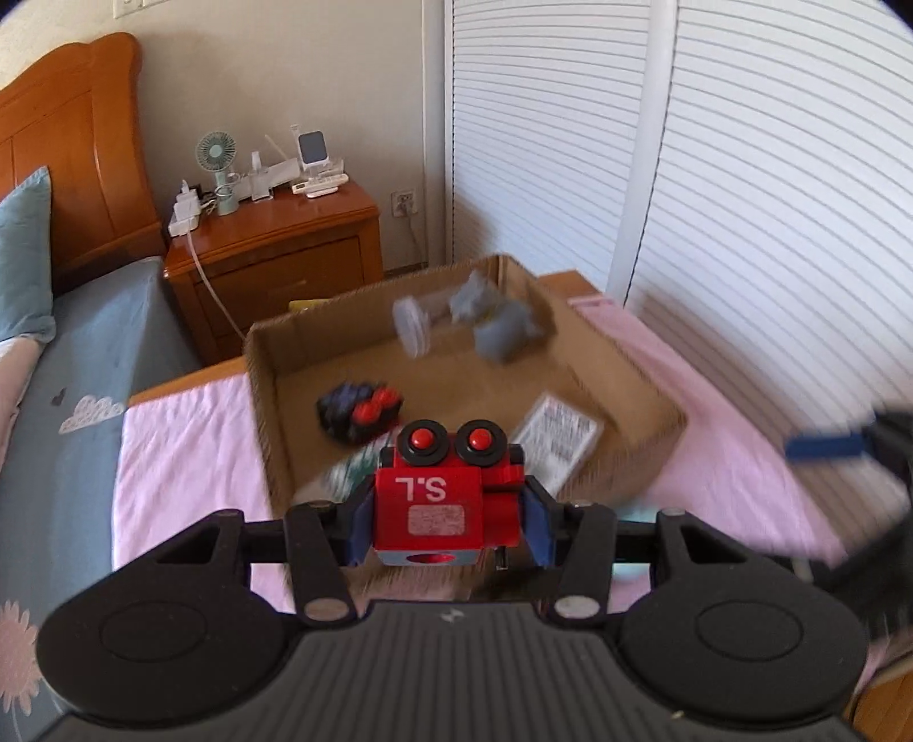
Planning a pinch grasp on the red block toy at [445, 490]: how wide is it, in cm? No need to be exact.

5 centimetres

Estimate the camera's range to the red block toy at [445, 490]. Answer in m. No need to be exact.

0.13 metres

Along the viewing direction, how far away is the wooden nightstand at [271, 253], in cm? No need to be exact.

78 centimetres

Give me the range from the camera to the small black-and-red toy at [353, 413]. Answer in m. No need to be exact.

0.29 metres

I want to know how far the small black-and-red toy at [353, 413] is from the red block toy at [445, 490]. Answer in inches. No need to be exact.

7 inches

